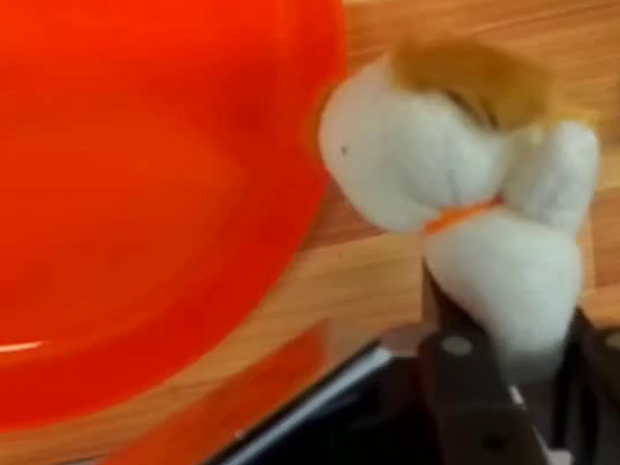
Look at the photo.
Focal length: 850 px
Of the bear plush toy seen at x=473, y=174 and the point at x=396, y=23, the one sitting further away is the point at x=396, y=23.
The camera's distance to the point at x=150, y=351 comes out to 22.4 cm.
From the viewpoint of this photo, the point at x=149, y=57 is 20.6 cm away.
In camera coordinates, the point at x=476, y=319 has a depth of 14.0 cm.
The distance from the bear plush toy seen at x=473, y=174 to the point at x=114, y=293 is 11.9 cm.
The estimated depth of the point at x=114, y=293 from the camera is 22.8 cm.
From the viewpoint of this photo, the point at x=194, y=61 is 20.6 cm away.
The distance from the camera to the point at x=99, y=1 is 20.1 cm.
